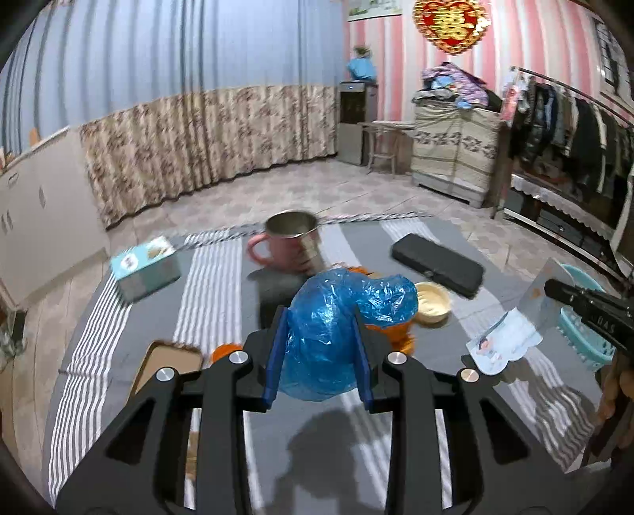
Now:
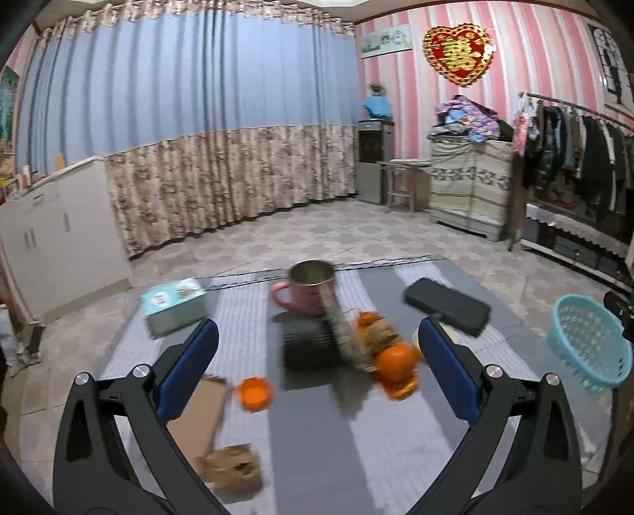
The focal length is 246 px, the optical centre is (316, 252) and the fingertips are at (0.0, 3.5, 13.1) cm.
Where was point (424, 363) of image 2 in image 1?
[418, 324]
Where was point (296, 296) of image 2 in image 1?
[274, 250]
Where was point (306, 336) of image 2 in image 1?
[287, 293]
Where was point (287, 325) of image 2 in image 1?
[264, 282]
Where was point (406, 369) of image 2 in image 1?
[400, 330]
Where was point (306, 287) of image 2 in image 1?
[286, 239]
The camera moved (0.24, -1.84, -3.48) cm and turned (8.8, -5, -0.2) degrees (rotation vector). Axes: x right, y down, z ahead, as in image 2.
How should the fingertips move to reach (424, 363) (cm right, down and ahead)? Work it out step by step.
Match in image 1: (418, 324)
Lens distortion: too large to triangulate
Depth ≈ 28.0 cm
Right of the camera ≈ 14.3 cm
Down from the camera ≈ 14.8 cm
From the fingertips = (right, down, depth) - fingertips = (14.3, 14.8, 28.0) - (0.0, 3.5, 13.1) = (14.3, 11.3, 14.9) cm
Between the fingers? no
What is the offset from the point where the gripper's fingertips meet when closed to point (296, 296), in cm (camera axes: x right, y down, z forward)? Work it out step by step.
Match in image 1: (274, 250)
Lens distortion: small
Corrected for the turn = (274, 250) rotated by (-8.8, 5, 0.2) degrees = (295, 288)
Shift in y = 288 - 296 = -8 px, too small to triangulate
Depth ≈ 36.7 cm
Right of the camera ≈ -3.1 cm
Down from the camera ≈ 6.7 cm
From the fingertips = (right, down, depth) - fingertips = (-3.1, 6.7, 36.7) - (0.0, 3.5, 13.1) = (-3.1, 3.2, 23.6) cm
Between the fingers? no
